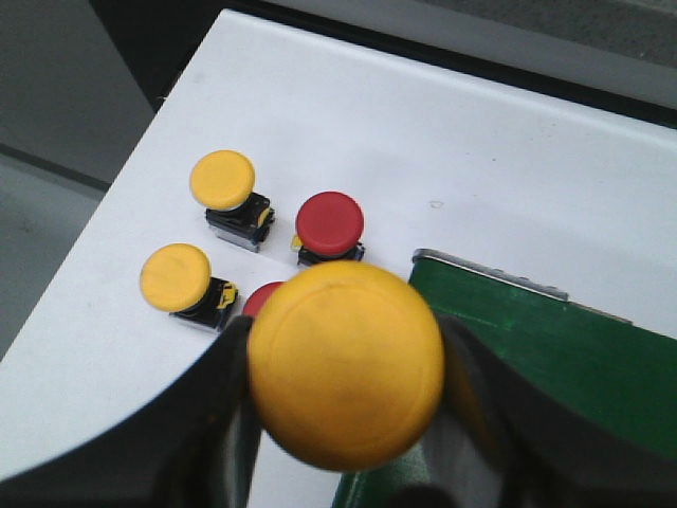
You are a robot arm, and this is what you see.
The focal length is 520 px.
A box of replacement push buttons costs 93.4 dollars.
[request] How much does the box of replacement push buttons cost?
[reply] It costs 93.4 dollars.
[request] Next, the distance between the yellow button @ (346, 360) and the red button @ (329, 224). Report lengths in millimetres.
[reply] 188
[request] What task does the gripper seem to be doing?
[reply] It seems to be picking up or moving a round-topped piece.
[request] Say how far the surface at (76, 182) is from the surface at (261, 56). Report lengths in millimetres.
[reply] 1008
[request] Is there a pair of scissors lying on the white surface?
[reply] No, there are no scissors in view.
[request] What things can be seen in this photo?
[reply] There are yellow-topped and red-topped black pieces, a dark green flat item or tray, a white surface, and blurry dark gripper jaws.
